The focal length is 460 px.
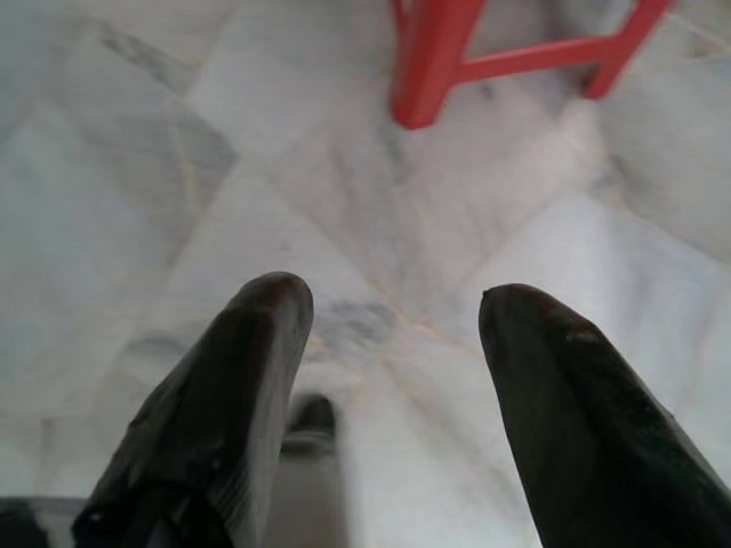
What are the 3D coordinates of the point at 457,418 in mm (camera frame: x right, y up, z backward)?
(130, -205, -635)

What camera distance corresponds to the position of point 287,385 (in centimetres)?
8.4

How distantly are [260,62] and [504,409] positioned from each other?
77.9cm

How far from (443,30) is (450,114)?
215mm

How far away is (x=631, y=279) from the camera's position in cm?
66.5

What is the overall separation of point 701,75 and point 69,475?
3.761 ft

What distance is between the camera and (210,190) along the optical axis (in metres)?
0.688

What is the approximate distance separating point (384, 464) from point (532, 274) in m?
0.338

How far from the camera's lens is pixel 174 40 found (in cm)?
78.3

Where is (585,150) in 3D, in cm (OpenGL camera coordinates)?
(33.8, 18.2, -69.6)

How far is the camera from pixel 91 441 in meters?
0.641

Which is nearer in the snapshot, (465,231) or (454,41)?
(454,41)

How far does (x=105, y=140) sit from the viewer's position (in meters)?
0.768

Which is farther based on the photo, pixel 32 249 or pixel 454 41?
pixel 32 249

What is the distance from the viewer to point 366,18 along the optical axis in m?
0.768

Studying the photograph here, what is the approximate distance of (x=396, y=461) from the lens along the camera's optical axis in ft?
2.061

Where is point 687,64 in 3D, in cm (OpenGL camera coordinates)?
(53.8, 34.1, -75.9)

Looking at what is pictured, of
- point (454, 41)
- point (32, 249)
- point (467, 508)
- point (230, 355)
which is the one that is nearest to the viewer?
point (230, 355)

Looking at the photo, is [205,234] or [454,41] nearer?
[454,41]

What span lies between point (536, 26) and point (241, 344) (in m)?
0.836

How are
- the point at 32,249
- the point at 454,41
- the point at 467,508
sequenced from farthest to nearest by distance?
the point at 32,249 → the point at 467,508 → the point at 454,41

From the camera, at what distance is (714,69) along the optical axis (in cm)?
76.1

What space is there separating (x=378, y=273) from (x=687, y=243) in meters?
0.462
